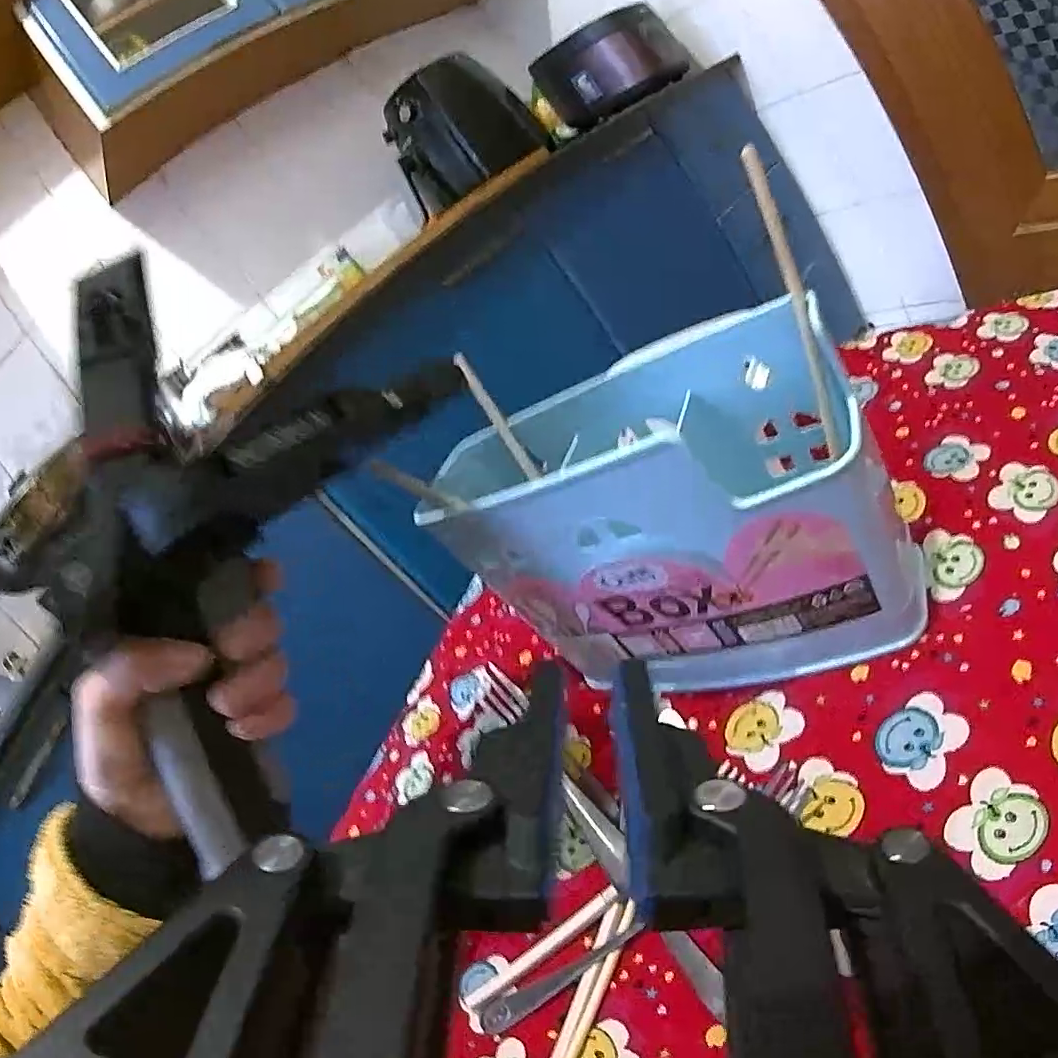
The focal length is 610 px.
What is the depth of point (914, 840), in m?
0.065
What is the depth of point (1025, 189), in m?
0.881
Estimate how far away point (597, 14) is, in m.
1.131
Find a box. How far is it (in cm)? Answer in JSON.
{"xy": [680, 550], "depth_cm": 22.5}
